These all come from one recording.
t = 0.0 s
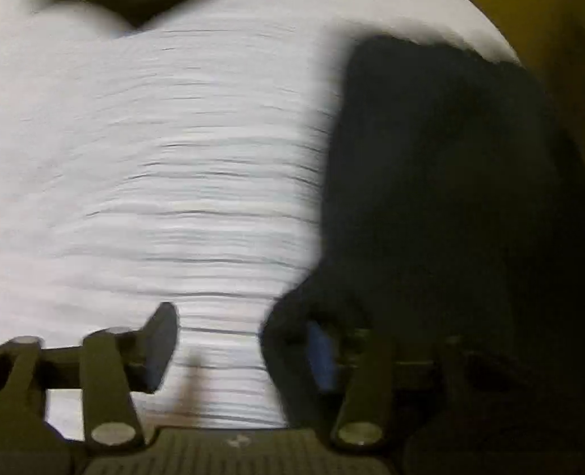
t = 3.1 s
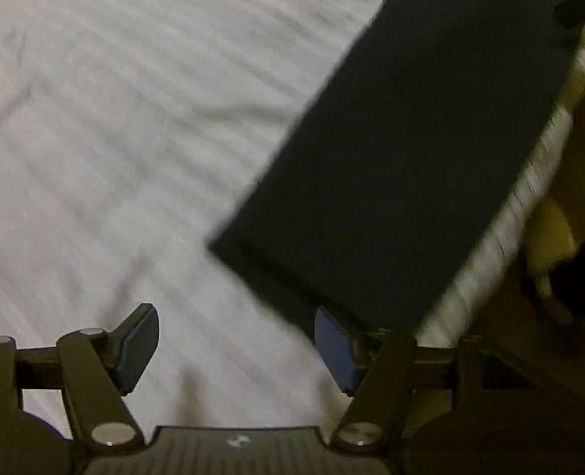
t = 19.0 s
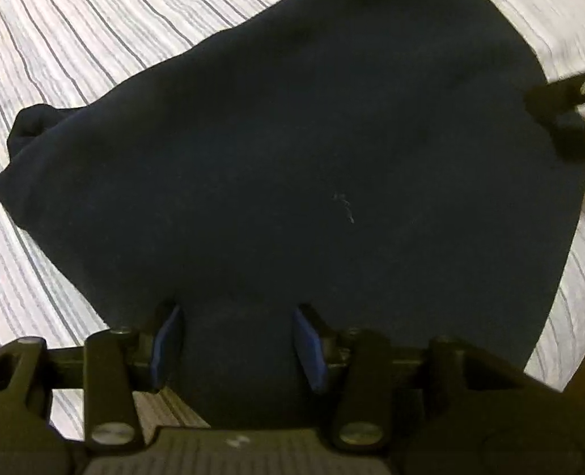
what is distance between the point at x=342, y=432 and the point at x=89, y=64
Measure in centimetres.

21.5 cm

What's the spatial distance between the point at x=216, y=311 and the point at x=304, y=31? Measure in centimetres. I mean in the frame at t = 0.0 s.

30.7 cm

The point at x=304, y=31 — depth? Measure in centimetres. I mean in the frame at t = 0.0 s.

38.3 cm

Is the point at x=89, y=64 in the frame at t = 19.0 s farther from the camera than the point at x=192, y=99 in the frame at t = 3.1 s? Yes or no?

No

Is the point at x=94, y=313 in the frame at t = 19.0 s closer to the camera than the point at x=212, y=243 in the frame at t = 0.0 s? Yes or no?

Yes

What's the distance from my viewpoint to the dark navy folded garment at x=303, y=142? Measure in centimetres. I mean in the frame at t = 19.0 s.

18.1 cm

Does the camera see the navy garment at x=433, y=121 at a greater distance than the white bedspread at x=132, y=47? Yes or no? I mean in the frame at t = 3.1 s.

No

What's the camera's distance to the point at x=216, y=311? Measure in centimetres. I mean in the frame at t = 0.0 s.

19.5 cm

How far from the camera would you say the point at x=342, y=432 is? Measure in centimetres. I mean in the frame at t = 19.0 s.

6.4 cm

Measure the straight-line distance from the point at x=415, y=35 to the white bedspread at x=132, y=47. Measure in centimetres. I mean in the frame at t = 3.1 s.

20.9 cm

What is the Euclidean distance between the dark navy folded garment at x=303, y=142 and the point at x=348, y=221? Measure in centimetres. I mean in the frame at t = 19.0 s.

3.9 cm

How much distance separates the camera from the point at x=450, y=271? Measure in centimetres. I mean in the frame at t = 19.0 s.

18.4 cm

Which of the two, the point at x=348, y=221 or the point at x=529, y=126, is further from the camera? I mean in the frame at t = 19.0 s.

The point at x=529, y=126

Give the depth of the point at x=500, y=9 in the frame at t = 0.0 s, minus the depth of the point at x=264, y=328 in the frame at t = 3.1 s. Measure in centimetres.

113.5 cm

